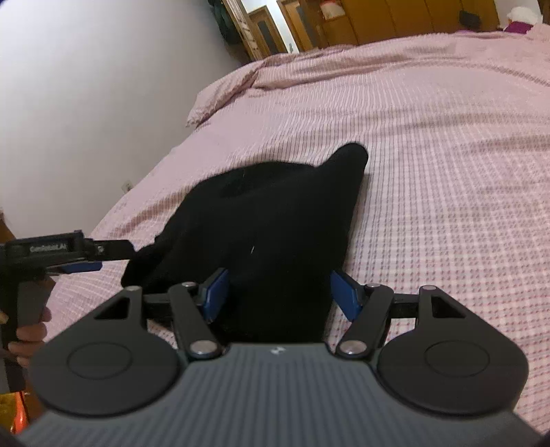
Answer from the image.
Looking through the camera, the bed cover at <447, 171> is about 241 mm away.
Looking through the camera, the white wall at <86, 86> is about 1197 mm away.
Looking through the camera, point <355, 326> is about 66 mm away.
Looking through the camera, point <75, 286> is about 367 mm away.
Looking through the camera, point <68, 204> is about 1148 mm away.
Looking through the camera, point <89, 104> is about 1247 mm away.
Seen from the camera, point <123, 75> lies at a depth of 1456 mm.
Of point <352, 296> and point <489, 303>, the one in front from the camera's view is point <352, 296>.
